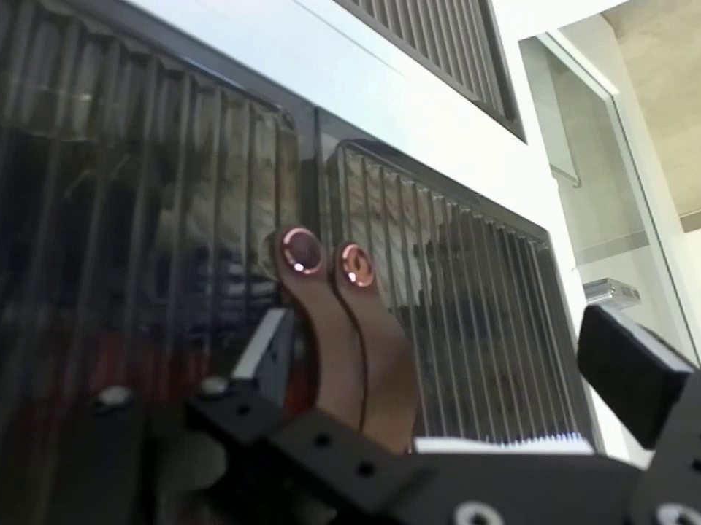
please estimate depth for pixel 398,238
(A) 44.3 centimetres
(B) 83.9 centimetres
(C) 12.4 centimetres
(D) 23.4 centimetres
(D) 23.4 centimetres
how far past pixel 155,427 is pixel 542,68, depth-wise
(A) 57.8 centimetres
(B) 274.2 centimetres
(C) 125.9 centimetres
(C) 125.9 centimetres
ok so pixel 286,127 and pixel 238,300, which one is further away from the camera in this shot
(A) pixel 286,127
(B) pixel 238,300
(A) pixel 286,127
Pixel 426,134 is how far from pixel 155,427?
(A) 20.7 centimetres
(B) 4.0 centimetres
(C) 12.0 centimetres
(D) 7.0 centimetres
(A) 20.7 centimetres
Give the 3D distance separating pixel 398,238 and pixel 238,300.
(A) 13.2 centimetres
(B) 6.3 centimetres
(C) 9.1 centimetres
(C) 9.1 centimetres
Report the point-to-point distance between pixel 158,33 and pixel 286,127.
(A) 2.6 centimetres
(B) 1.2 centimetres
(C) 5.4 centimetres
(C) 5.4 centimetres
